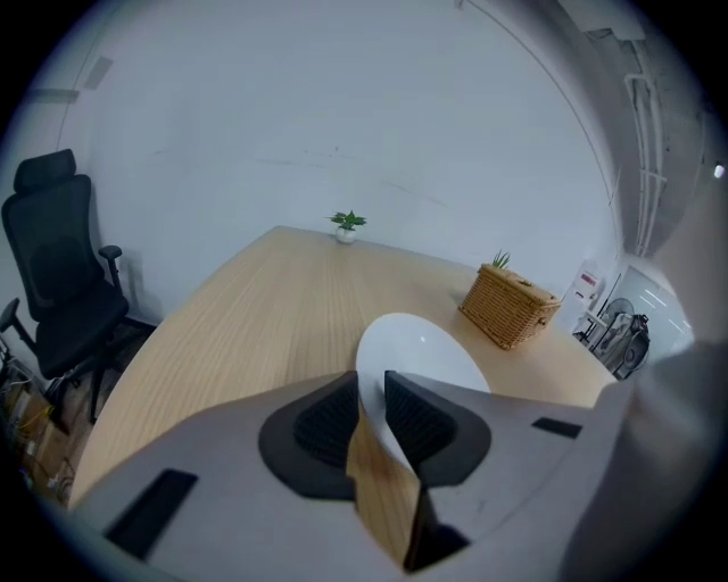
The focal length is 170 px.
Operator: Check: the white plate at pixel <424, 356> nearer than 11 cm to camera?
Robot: No.
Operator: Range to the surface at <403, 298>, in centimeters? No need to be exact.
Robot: Roughly 30 cm from the viewpoint.
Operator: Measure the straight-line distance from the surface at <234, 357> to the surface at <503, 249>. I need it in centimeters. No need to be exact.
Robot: It comes to 113 cm.
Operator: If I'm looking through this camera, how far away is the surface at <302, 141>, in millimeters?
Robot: Roughly 435 mm from the viewpoint.
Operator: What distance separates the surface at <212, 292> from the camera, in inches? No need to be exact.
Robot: That's 7 in.
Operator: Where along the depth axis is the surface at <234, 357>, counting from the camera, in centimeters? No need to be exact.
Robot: Estimated at 12 cm.
